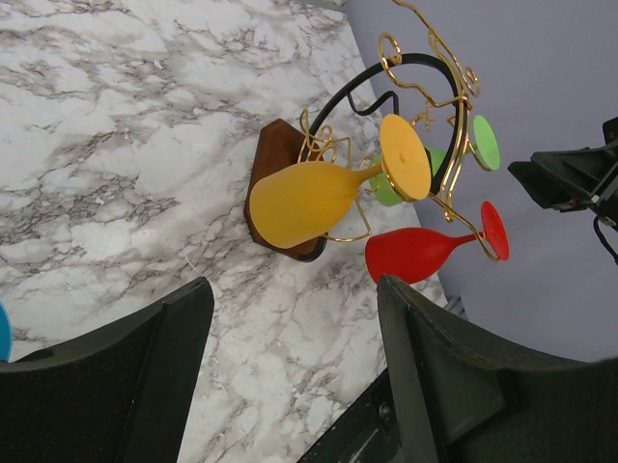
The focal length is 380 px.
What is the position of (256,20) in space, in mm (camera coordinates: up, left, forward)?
(366, 95, 636)

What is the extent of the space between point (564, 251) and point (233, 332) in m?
0.66

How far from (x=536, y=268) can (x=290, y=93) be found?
0.61 meters

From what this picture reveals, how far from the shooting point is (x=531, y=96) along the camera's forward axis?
701 mm

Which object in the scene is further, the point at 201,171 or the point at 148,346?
the point at 201,171

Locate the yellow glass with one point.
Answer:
(319, 198)

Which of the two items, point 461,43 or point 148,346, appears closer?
point 148,346

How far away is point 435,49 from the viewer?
0.46 meters

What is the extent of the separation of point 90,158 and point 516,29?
0.74m

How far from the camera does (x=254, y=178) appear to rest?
0.55 meters

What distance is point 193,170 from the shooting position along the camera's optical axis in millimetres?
492

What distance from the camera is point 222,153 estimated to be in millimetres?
530

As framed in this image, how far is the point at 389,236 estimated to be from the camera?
1.717 feet

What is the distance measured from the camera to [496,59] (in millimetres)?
723

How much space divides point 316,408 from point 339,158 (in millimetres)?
433

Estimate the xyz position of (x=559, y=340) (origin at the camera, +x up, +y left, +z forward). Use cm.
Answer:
(-22.0, -52.1, 79.0)

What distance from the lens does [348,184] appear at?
35.2 cm
